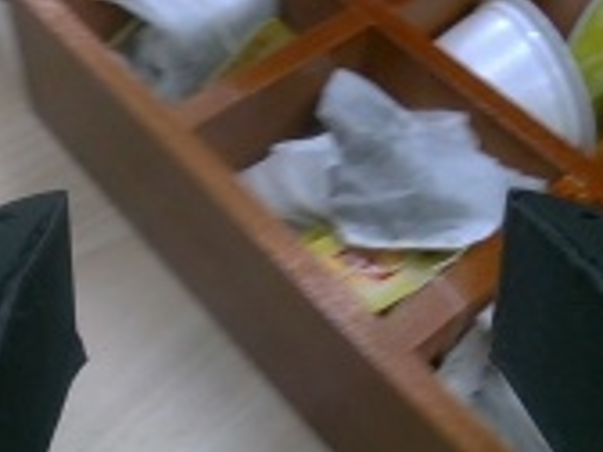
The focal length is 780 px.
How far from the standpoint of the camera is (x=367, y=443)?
0.527 ft

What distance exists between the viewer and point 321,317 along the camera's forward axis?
14.6 cm

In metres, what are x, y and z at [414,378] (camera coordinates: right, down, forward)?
(0.019, 0.026, 0.137)

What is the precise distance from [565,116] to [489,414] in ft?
0.248

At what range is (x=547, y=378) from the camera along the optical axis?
92mm

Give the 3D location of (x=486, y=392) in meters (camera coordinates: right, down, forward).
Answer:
(0.036, 0.033, 0.160)

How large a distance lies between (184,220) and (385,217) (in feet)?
0.147

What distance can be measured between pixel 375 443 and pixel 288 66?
0.272 ft

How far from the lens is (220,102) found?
16.7 centimetres

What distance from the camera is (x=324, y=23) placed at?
0.186m

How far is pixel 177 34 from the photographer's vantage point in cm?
18.4

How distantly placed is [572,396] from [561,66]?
12.2 centimetres

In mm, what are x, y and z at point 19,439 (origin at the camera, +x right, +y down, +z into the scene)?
(-28, 22, 76)

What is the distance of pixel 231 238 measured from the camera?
0.520ft

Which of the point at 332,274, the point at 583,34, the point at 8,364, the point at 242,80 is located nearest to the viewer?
the point at 8,364

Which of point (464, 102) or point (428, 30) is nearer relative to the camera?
point (464, 102)

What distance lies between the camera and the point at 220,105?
166 mm

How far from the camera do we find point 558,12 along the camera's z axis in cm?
21.2

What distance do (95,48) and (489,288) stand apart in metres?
0.099

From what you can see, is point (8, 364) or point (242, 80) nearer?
point (8, 364)

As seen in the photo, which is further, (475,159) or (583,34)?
(583,34)

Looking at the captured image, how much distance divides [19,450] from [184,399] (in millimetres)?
109

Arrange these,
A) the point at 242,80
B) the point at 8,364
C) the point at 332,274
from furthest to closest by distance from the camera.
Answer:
1. the point at 242,80
2. the point at 332,274
3. the point at 8,364
